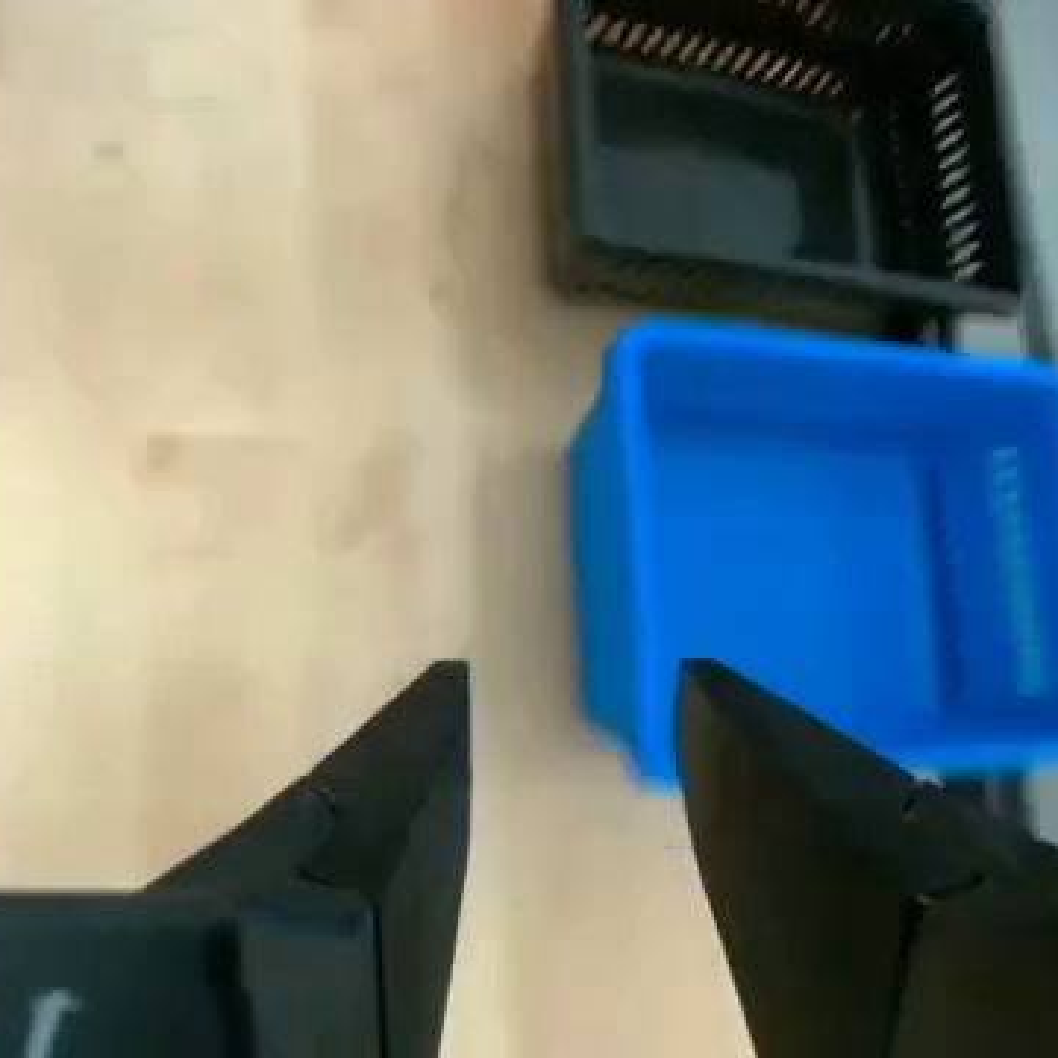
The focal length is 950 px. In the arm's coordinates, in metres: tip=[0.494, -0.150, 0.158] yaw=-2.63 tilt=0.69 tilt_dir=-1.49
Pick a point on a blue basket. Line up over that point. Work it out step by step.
Blue basket: at (833, 530)
Spot straight below the gripper: (330, 747)
Offset right in the picture ~ 0.159 m
Offset up in the picture ~ 0.071 m
Picture right, in the arm's axes = (cos(yaw), sin(yaw)) = (cos(-2.63), sin(-2.63)) = (-0.872, -0.490)
Picture up, in the arm's axes = (-sin(yaw), cos(yaw)) = (0.490, -0.872)
Move = offset right * picture right + offset up * picture up = 0.159 * (-0.872, -0.490) + 0.071 * (0.490, -0.872) = (-0.104, -0.140) m
Target = tip + move = (0.494, -0.150) + (-0.104, -0.140) = (0.390, -0.290) m
Distance to move = sqrt((-0.104)**2 + (-0.140)**2) = 0.174 m
Lined up to begin with (within 0.02 m)? 0.174 >= 0.02, so no
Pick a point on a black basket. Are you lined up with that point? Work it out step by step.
Black basket: at (780, 151)
Spot straight below the gripper: (330, 747)
Offset right in the picture ~ 0.148 m
Offset up in the picture ~ 0.209 m
Picture right, in the arm's axes = (cos(yaw), sin(yaw)) = (cos(-2.63), sin(-2.63)) = (-0.872, -0.490)
Picture up, in the arm's axes = (-sin(yaw), cos(yaw)) = (0.490, -0.872)
Move = offset right * picture right + offset up * picture up = 0.148 * (-0.872, -0.490) + 0.209 * (0.490, -0.872) = (-0.027, -0.255) m
Target = tip + move = (0.494, -0.150) + (-0.027, -0.255) = (0.467, -0.405) m
Distance to move = sqrt((-0.027)**2 + (-0.255)**2) = 0.256 m
Lined up (within 0.02 m)? 0.256 >= 0.02, so no
